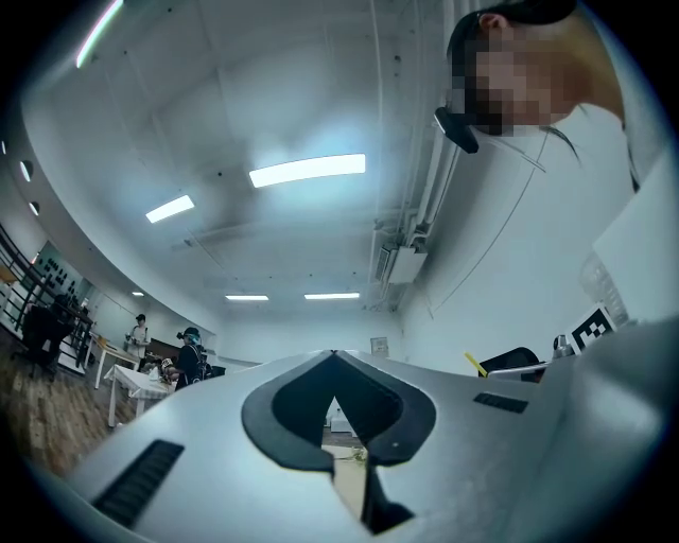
If you measured straight from the spot at pixel (259, 215) to the spot at pixel (408, 284) with a ruler, what would you get?
Answer: 3.7 m
I'd like the distance from the camera to the spot at pixel (469, 234).
Answer: 1.7 m
What's the depth to the spot at pixel (360, 198)?
Answer: 2.5 m
